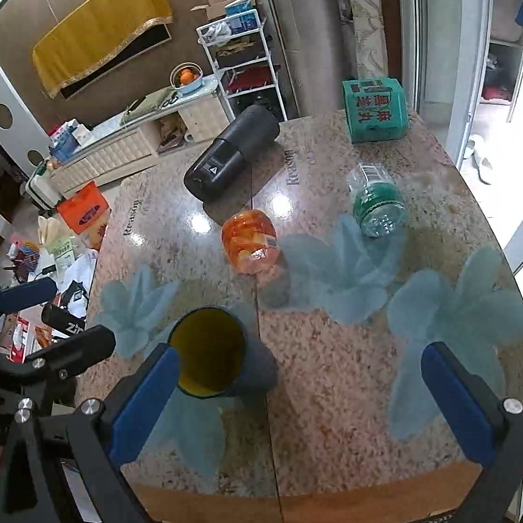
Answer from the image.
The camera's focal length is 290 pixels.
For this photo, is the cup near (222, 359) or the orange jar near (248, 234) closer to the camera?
the cup
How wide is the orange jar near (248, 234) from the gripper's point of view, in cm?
6.3 cm
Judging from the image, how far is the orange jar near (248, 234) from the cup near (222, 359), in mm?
140 mm
